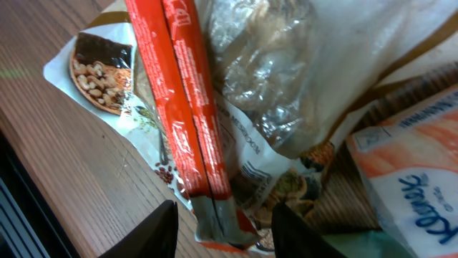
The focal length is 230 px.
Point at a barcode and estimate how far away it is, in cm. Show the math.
Position in the image: (250, 182)
Endpoints: (234, 177), (262, 195)
Span in pixels = sqrt((262 - 234)^2 + (195 - 177)^2) = 33 px
True span ≈ 1.4 cm
Depth = focal length * true span / span in pixels = 230 * 1.4 / 33 = 9.8 cm
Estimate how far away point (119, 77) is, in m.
0.115
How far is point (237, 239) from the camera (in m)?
0.093
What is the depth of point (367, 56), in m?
0.084
